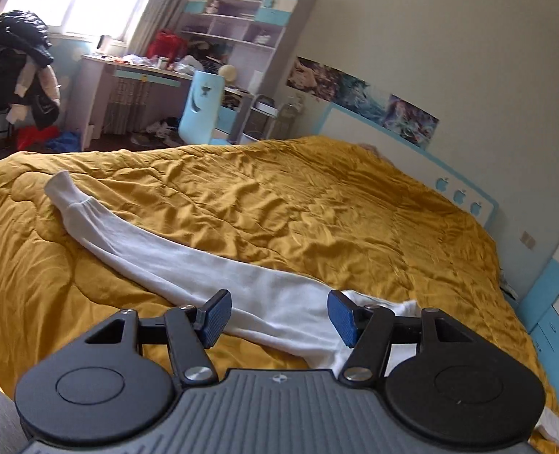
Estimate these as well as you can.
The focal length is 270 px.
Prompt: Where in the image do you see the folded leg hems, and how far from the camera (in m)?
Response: I can't see the folded leg hems here.

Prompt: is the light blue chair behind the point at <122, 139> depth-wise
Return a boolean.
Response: False

